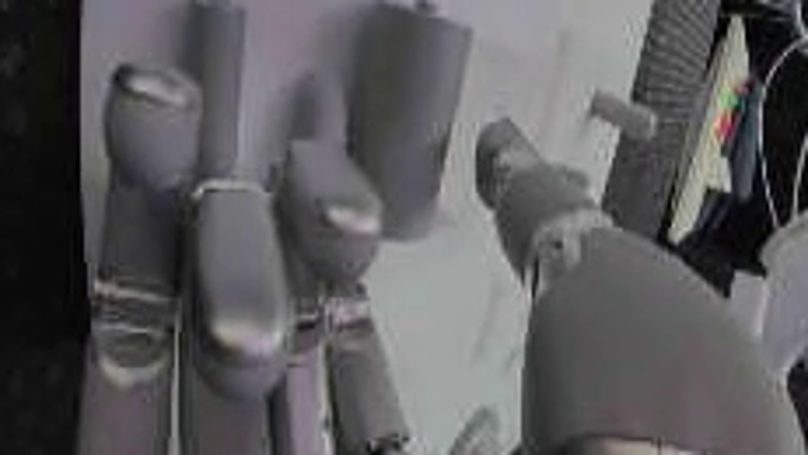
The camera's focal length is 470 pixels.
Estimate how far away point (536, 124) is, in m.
0.251
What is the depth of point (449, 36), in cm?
13.7
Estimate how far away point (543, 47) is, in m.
0.234
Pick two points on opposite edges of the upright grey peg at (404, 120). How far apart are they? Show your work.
Actual size ~ 3.5 cm
Edge pixels: (349, 111), (453, 128)
Apparent size = sqrt((453 - 349)**2 + (128 - 111)**2) = 105 px
